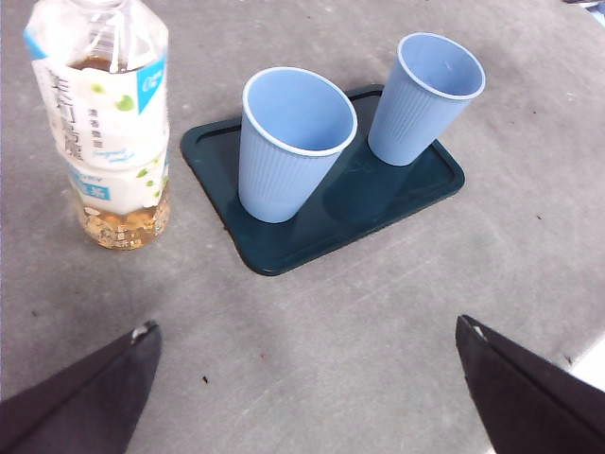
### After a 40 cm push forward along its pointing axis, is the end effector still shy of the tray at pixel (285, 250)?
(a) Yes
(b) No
b

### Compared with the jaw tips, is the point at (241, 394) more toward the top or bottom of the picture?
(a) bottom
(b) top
a

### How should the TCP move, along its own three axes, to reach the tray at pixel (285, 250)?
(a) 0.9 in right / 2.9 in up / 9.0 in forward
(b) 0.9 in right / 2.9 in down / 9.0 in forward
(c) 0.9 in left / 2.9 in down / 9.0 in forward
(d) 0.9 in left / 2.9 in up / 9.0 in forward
c

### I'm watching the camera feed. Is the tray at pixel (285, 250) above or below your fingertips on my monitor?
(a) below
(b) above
b

